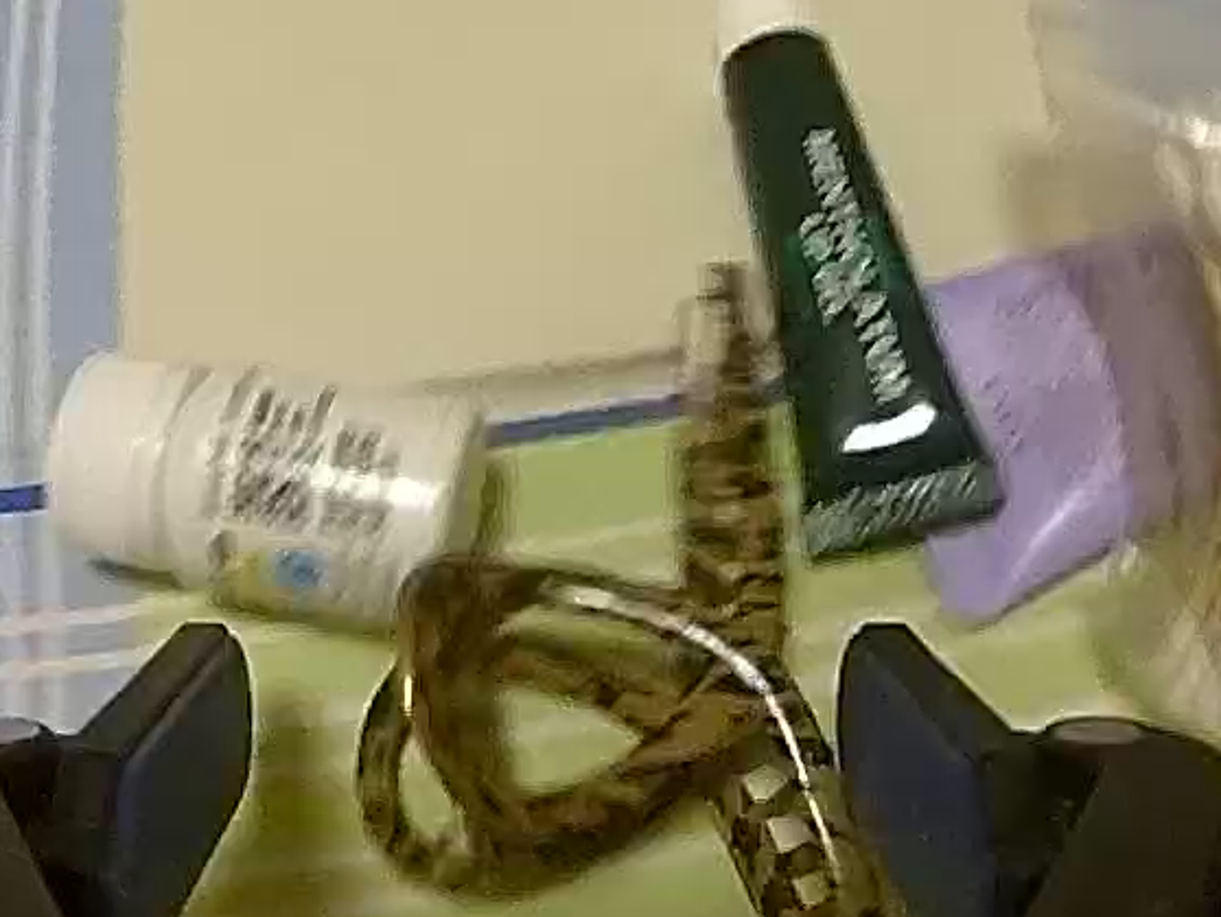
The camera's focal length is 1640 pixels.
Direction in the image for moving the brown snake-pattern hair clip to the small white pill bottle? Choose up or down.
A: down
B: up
B
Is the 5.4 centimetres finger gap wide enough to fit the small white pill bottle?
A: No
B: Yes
B
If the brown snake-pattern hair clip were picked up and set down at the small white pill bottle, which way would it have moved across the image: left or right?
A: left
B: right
A
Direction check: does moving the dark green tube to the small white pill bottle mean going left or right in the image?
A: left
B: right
A
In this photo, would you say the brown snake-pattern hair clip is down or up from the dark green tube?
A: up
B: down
B
